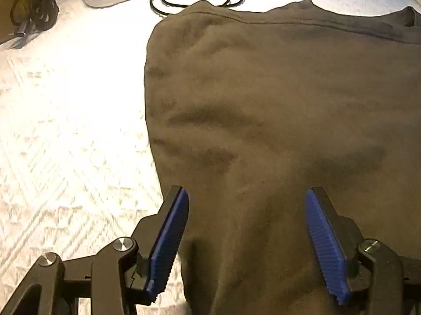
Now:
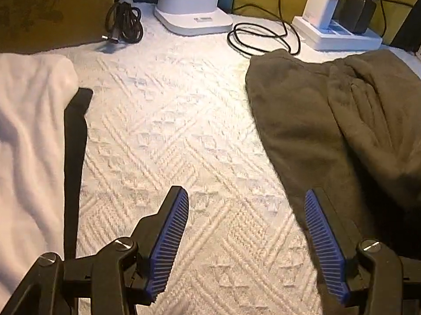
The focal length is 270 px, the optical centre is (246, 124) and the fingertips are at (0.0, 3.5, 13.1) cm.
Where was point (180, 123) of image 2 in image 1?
[62, 119]
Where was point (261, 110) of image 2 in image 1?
[154, 88]
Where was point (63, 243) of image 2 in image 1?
out of view
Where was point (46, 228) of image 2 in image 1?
out of view
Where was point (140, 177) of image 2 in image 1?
[16, 190]
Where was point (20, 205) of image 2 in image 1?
out of view
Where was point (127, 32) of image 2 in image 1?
[39, 19]
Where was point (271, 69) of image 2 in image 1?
[181, 29]
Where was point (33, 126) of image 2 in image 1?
out of view
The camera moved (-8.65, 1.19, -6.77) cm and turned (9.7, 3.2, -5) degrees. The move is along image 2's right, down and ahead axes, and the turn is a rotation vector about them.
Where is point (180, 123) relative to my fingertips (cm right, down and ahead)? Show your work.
In image 1: (62, 119)
Lens distortion: too large to triangulate
Depth by eye ~ 22.1 cm
Right of the camera = (x - centre x) * depth / focal length = (180 - 246) * 22.1 / 270 = -5.4 cm
Down from the camera = (y - centre y) * depth / focal length = (123 - 124) * 22.1 / 270 = -0.1 cm
From the fingertips = (right, down, depth) - fingertips = (-5.4, -0.1, 22.1) - (0.0, 3.5, 13.1) = (-5.4, -3.6, 9.0) cm
Between the fingers? no
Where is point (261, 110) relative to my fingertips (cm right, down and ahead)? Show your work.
In image 1: (154, 88)
Lens distortion: small
Corrected for the turn = (154, 88) rotated by (-9.7, -3.2, 5) degrees = (139, 125)
Parallax in x = 139 - 261 = -122 px
Pixels from centre = 139 - 246 = -107 px
Depth = (focal length * move right - pixels from centre * move ahead) / parallax = (270 * (-8.65) - (-107) * (-6.77)) / (-122) = (-2335.5 - 724.39) / (-122) = -3059.89 / (-122) = 25.1 cm
Right of the camera = (x - centre x) * depth / focal length = (261 - 246) * 25.1 / 270 = 1.4 cm
Down from the camera = (y - centre y) * depth / focal length = (110 - 124) * 25.1 / 270 = -1.3 cm
From the fingertips = (right, down, depth) - fingertips = (1.4, -1.3, 25.1) - (0.0, 3.5, 13.1) = (1.4, -4.8, 12.0) cm
Between the fingers? no
